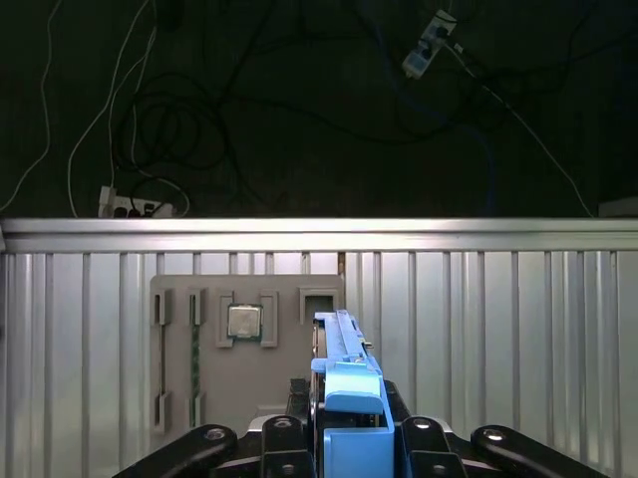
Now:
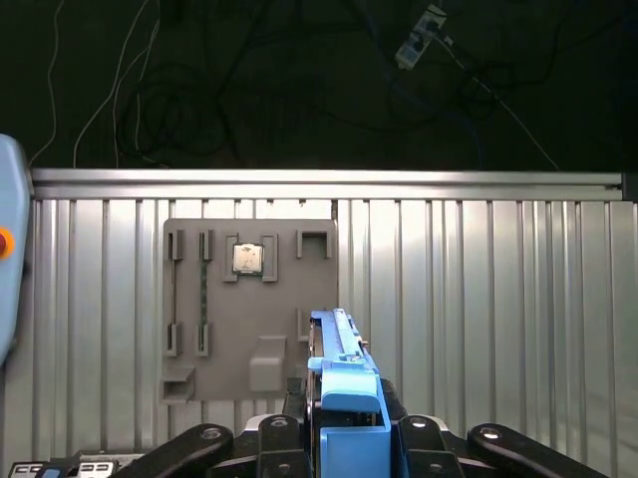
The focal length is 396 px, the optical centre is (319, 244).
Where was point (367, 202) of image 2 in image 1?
[378, 255]
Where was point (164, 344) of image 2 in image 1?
[152, 417]
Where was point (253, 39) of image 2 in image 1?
[254, 47]
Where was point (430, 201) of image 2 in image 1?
[448, 253]
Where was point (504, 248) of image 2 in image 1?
[531, 302]
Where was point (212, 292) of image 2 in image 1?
[205, 359]
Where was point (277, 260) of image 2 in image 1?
[277, 323]
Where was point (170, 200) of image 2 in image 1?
[158, 253]
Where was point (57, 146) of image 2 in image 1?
[51, 159]
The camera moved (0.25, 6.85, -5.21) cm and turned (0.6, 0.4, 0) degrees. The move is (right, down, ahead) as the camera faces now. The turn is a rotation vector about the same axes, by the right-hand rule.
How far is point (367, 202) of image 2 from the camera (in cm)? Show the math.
Match in image 1: (378, 255)
Lens distortion: small
Without the rotation = (378, 255) rotated by (-0.6, -0.4, 0) degrees = (375, 259)
Parallax in y = 259 - 202 = 57 px
Pixels from centre = 259 - 244 = 15 px
Depth = (focal length * move down - pixels from centre * move ahead) / parallax = (396 * 6.85 - 15 * (-5.21)) / 57 = (2712.6 - (-78.15)) / 57 = 2790.75 / 57 = 49.0 cm
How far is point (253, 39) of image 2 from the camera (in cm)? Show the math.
Match in image 1: (254, 47)
Lens distortion: small
Without the rotation = (254, 47) rotated by (-0.6, -0.4, 0) degrees = (251, 52)
Parallax in y = 52 - 39 = 13 px
Pixels from centre = 52 - 244 = -192 px
Depth = (focal length * move down - pixels from centre * move ahead) / parallax = (396 * 6.85 - (-192) * (-5.21)) / 13 = (2712.6 - 1000.32) / 13 = 1712.28 / 13 = 131.7 cm
